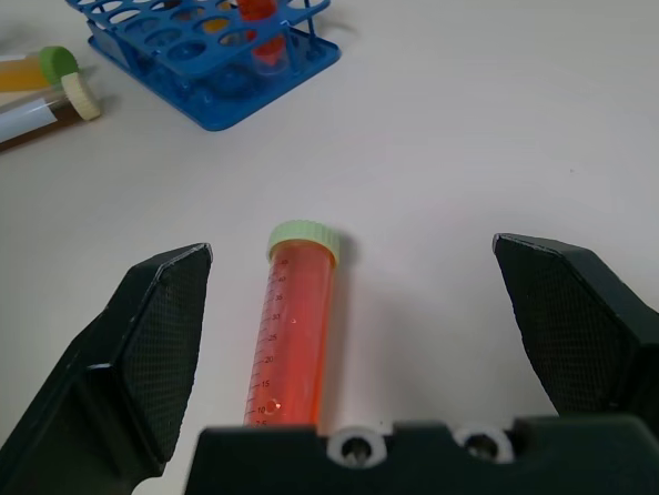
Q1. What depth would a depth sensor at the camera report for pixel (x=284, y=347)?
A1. 17.1 centimeters

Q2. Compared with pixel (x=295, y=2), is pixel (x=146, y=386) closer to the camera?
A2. Yes

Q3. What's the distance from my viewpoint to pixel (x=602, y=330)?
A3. 6.6 centimeters

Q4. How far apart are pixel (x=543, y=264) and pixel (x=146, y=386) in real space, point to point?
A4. 7.2 centimeters

